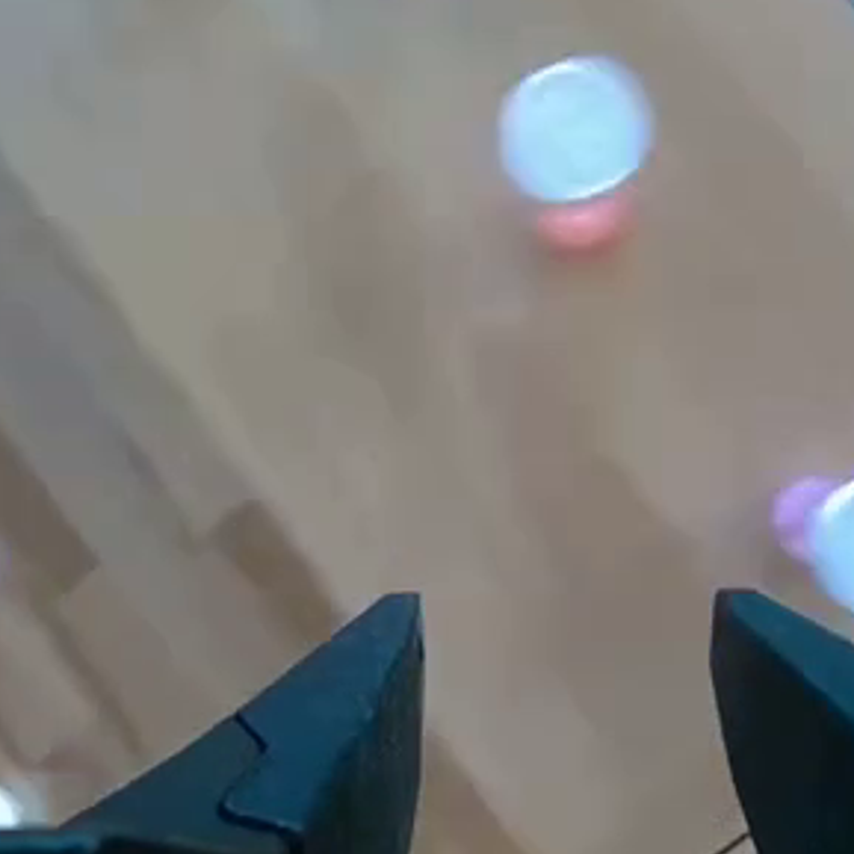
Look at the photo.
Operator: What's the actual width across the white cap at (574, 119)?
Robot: 28 mm.
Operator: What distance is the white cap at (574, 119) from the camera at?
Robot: 181 mm.
